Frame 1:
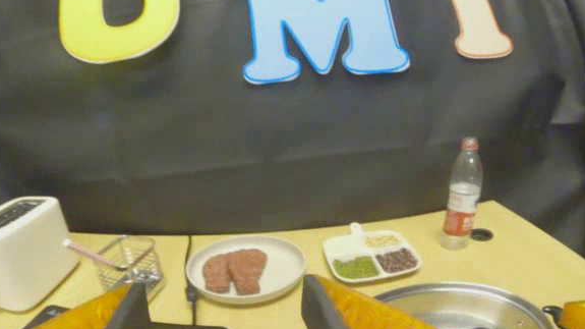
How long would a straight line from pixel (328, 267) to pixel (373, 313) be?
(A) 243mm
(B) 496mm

B

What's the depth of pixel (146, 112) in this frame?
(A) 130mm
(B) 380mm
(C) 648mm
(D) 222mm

C

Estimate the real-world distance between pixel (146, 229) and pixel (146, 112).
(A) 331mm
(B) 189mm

A

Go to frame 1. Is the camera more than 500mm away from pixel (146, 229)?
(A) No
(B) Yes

B

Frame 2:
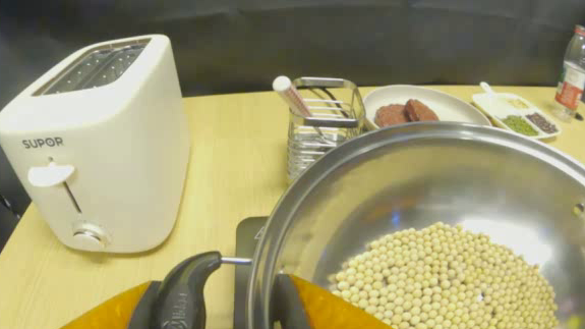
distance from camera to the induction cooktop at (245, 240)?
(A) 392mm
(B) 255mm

B

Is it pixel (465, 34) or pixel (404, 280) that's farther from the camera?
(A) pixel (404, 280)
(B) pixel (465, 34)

B

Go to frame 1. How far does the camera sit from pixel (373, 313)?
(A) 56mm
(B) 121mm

B

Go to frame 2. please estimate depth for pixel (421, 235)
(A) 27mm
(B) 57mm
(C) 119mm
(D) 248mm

D

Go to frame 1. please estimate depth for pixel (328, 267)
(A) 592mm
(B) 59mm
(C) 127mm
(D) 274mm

A

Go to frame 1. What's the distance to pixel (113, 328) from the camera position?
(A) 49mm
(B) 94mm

B

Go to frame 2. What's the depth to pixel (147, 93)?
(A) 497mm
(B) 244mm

B

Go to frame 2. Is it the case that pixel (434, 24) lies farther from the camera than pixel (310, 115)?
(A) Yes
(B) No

A

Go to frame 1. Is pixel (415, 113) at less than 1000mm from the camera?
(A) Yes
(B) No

A

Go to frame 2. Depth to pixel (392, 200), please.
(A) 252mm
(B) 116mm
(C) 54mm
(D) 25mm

A

